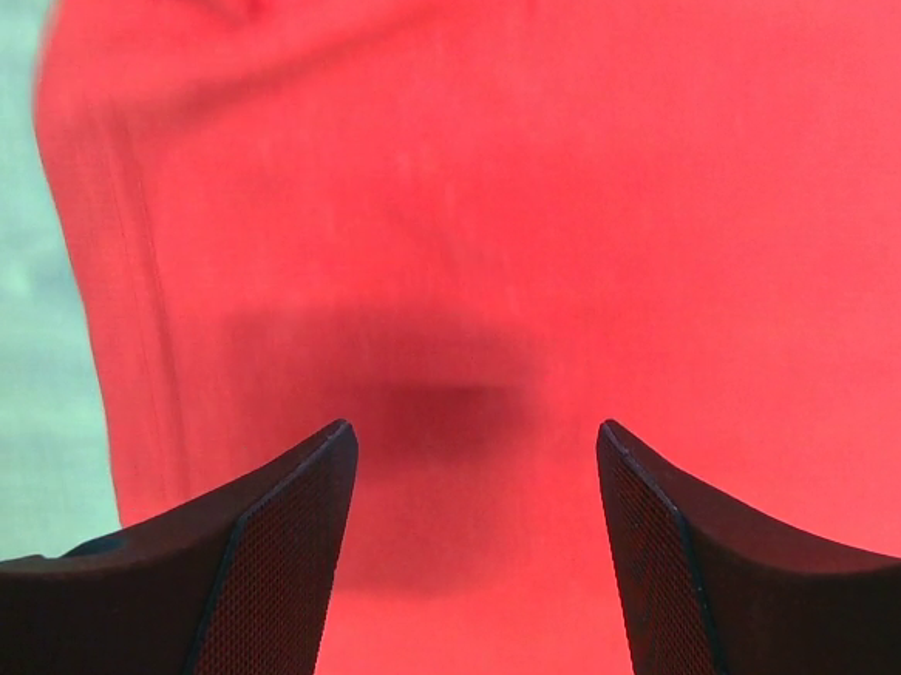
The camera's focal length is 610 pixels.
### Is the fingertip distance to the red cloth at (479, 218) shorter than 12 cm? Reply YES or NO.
YES

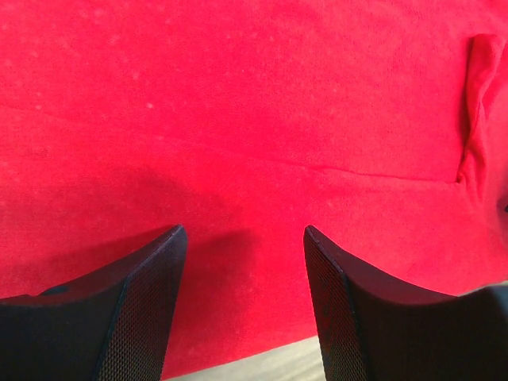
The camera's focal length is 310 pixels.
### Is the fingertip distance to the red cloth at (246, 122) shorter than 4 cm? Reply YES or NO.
NO

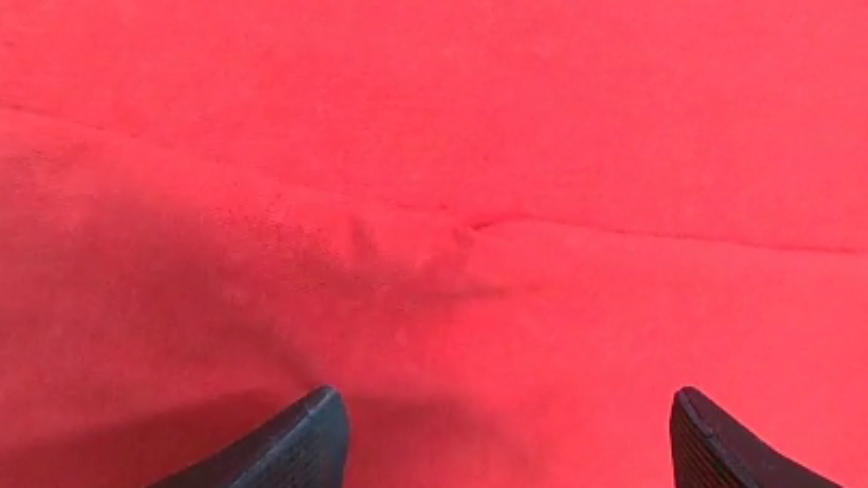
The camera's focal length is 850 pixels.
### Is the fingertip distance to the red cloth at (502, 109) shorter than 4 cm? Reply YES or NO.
NO

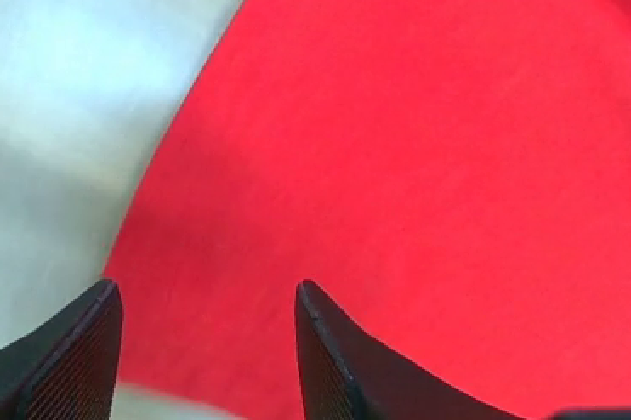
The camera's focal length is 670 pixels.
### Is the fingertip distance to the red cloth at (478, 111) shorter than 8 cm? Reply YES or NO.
NO

